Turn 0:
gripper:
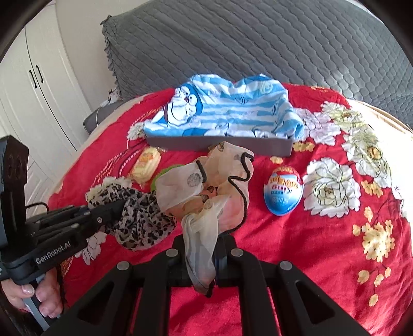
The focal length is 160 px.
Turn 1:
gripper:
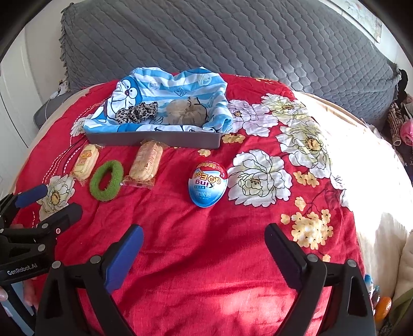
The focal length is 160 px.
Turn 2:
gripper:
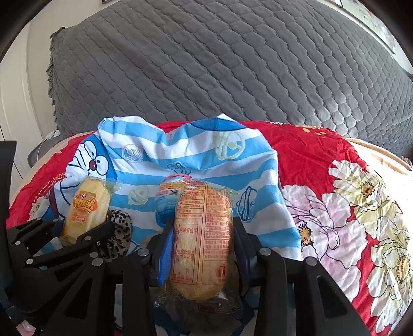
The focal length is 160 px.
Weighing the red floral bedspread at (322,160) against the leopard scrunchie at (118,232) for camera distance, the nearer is the leopard scrunchie.
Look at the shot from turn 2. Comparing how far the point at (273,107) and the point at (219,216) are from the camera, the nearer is the point at (219,216).
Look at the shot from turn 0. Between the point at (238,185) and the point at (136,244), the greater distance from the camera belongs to the point at (136,244).
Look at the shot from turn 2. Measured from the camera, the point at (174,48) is 32.7 cm away.
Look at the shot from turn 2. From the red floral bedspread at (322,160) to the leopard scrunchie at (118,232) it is 31.0 cm.
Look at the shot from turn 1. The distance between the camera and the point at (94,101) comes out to 39.4 cm.
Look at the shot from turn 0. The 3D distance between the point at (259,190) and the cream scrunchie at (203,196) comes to 14.4 cm.
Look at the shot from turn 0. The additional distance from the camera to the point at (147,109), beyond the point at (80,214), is 36.4 cm.
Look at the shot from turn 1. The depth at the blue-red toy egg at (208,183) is 20.1 cm.
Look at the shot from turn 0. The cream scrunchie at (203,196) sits 9.2 cm from the camera.
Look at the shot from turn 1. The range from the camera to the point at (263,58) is 48.7 cm.
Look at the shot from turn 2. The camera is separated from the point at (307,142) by 25.3 cm.
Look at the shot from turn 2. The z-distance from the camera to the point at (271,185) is 13.7 cm.
